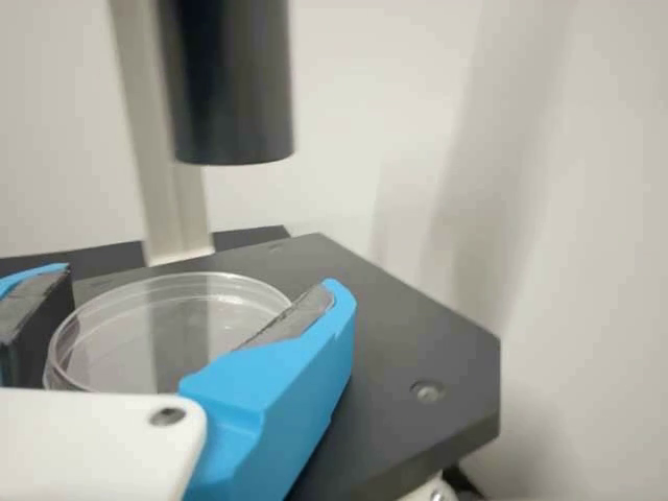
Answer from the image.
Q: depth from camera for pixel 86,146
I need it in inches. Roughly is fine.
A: 27
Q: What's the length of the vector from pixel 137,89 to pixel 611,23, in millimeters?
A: 269
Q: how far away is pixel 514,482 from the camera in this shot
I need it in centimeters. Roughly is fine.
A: 41
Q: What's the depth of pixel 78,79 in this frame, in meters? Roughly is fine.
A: 0.63
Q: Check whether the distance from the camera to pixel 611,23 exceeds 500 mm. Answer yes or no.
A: no
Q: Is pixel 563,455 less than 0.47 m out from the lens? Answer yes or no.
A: yes
